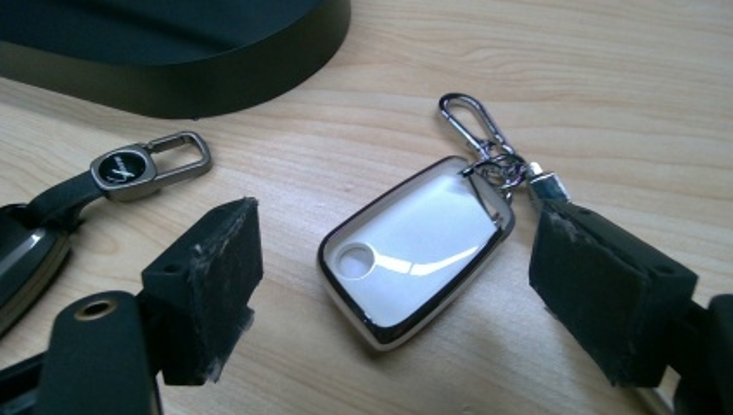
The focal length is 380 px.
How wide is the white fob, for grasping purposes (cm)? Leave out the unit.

4.1

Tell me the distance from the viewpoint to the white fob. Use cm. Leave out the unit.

12.2

